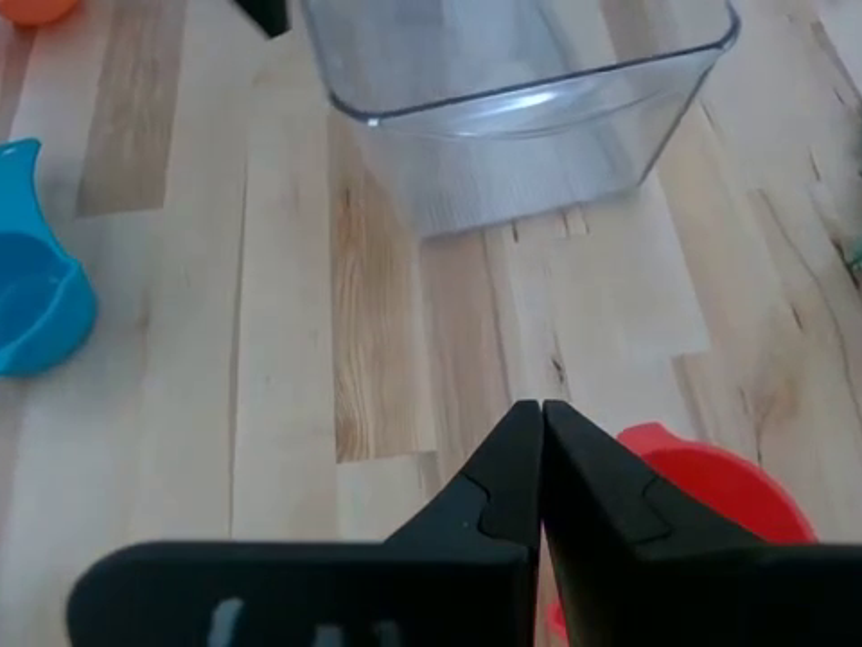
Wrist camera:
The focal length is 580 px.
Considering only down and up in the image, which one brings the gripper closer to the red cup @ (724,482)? Down
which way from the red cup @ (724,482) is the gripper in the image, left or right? Left
